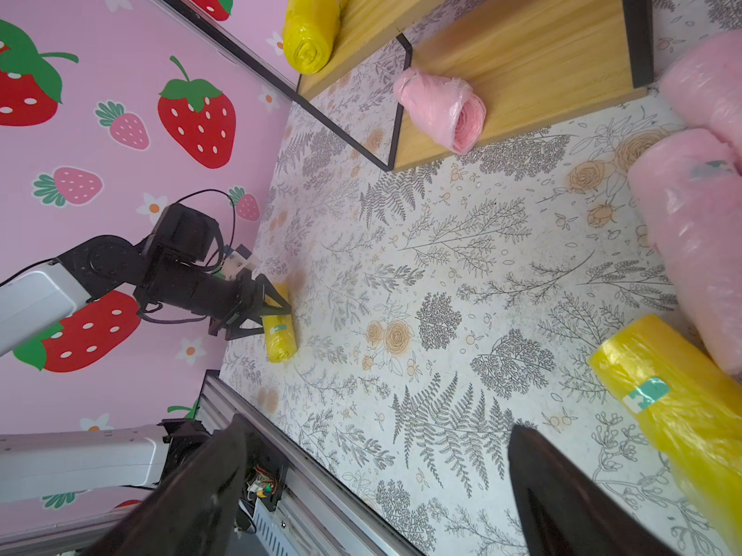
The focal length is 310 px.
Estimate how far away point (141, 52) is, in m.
0.65
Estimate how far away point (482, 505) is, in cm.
27.9
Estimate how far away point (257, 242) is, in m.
0.76
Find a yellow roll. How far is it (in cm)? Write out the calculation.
Location: (303, 26)
Edge pixels: (282, 37), (335, 37)
Size in pixels = 335 - 282 = 53 px
Physical size ≈ 5.0 cm
Distance from the camera = focal length · physical size / size in pixels = 310 · 5.0 / 53 = 29.2 cm
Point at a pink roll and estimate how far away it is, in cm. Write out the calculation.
Location: (445, 109)
Edge pixels: (421, 129), (462, 79)
Size in pixels = √((462 - 421)² + (129 - 79)²) = 65 px
Physical size ≈ 7.2 cm
Distance from the camera = focal length · physical size / size in pixels = 310 · 7.2 / 65 = 34.3 cm
